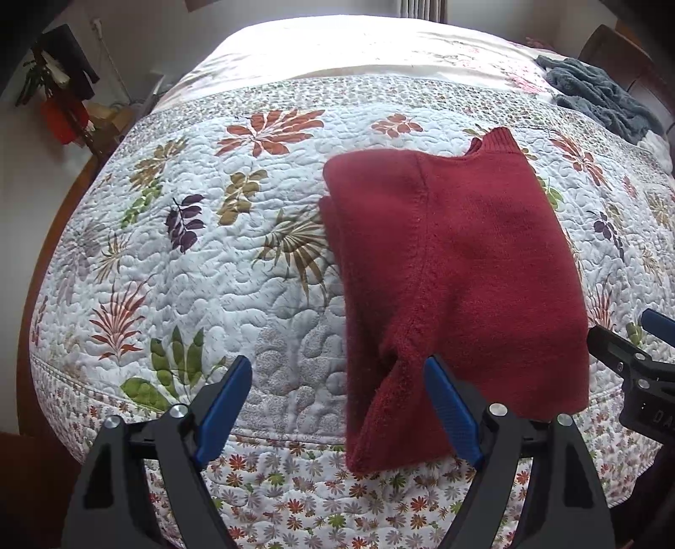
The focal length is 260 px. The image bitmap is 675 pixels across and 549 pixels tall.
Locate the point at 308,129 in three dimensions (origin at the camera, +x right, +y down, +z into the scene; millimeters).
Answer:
(-44, -235, 333)

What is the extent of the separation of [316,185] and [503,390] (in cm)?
26.7

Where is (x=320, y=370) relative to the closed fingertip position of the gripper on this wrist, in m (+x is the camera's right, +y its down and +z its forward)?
(-0.013, 0.031, 0.067)

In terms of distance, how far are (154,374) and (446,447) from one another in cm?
26.0

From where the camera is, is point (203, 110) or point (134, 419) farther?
point (203, 110)

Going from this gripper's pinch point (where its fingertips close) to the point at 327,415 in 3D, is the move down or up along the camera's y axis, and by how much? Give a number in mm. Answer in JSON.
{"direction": "down", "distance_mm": 66}

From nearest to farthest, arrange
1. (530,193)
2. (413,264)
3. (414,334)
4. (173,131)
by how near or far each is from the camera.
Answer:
1. (414,334)
2. (413,264)
3. (530,193)
4. (173,131)

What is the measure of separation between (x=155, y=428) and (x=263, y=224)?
225 mm

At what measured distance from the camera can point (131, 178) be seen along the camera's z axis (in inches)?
12.82

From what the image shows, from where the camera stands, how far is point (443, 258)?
0.166 meters

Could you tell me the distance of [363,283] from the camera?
0.159m

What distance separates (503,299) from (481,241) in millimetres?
49

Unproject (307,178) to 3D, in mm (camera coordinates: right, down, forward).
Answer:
(-35, -126, 280)

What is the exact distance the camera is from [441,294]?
15.2 cm

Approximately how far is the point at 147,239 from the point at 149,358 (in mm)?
147

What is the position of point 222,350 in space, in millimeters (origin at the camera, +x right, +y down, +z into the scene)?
(-96, 52, 196)

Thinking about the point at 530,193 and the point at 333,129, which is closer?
the point at 530,193

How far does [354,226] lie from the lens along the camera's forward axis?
0.555 ft

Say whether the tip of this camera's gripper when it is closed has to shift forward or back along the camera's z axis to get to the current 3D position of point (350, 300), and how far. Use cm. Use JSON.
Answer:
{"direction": "forward", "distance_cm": 3.6}

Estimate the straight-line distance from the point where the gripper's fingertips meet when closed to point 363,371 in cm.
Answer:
3.3

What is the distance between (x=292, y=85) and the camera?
1.386ft

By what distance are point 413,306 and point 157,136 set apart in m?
0.589

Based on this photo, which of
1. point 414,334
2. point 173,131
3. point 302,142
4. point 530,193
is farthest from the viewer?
point 173,131

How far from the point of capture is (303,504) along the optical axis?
0.145m

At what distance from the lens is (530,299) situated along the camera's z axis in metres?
0.158

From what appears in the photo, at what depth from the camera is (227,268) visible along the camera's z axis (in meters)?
0.229

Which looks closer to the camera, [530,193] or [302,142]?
[530,193]
